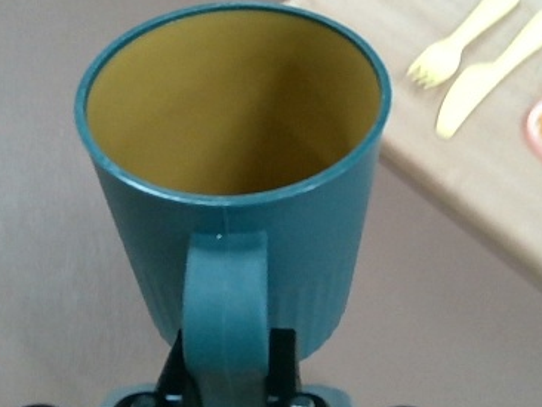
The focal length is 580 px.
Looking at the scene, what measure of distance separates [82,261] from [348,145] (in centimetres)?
19.4

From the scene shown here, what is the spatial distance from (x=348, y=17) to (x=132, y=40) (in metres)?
0.302

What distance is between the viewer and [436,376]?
303mm

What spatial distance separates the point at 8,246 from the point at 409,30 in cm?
31.4

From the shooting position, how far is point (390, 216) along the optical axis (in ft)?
1.163

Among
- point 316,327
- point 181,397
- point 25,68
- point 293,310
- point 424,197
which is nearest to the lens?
point 181,397

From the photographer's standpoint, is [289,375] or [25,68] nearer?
[289,375]

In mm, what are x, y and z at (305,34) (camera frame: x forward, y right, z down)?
(173, 11, -52)

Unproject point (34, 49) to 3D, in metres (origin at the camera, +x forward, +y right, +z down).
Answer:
(0.405, -0.170, -0.111)

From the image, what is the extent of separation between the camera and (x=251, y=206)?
0.122 meters

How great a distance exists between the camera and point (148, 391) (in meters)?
0.129

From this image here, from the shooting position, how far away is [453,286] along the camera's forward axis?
332 millimetres

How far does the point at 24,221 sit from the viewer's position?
33.1cm

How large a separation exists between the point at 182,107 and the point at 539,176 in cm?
26.3

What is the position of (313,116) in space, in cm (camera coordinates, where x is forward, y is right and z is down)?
(19.2, 1.4, -3.0)

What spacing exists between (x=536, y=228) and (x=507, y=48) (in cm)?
15.7

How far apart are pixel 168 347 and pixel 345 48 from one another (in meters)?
0.194

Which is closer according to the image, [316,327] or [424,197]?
[316,327]

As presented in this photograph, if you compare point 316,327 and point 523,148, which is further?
point 523,148

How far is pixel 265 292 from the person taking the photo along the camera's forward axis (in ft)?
0.404

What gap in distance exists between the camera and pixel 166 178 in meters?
0.202

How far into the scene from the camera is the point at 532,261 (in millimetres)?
334

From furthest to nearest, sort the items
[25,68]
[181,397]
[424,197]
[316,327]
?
[25,68]
[424,197]
[316,327]
[181,397]
